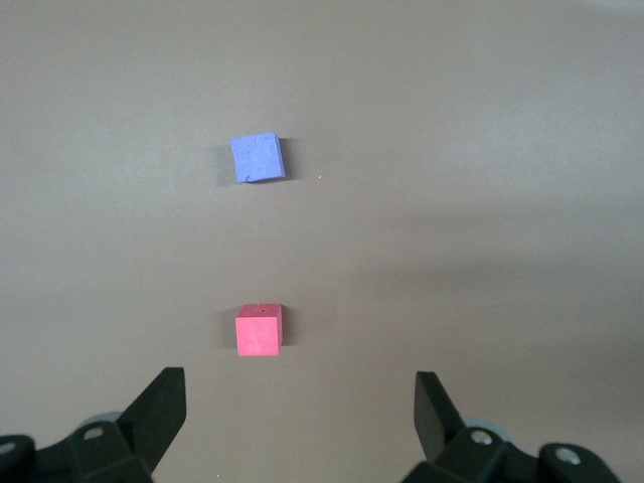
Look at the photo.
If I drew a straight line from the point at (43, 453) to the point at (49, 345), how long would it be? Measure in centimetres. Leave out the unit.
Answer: 64.4
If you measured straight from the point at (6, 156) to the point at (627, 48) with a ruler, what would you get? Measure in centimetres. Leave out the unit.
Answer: 92.7
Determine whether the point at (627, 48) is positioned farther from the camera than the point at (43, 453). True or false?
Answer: true
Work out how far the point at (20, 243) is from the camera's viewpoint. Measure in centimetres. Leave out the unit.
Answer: 59.5
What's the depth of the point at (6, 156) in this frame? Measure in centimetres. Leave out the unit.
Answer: 57.5
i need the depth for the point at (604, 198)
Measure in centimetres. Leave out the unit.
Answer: 59.7
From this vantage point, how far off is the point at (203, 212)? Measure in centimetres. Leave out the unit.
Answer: 59.3
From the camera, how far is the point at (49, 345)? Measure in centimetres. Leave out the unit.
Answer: 62.1
